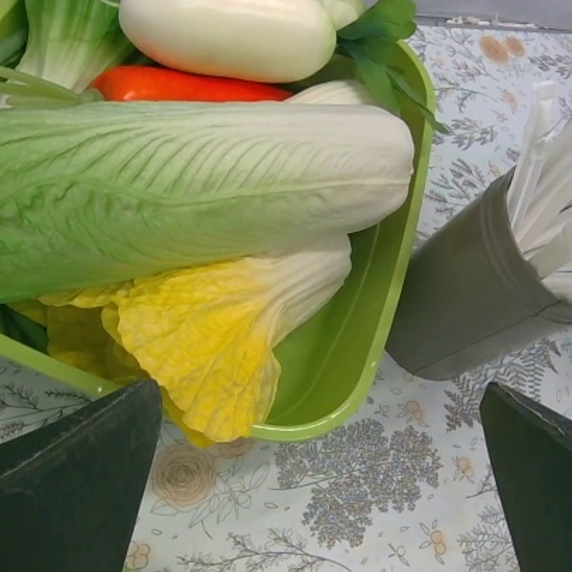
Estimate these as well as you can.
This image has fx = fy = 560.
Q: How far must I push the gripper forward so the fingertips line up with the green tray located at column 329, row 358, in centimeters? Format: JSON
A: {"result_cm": 14.6}
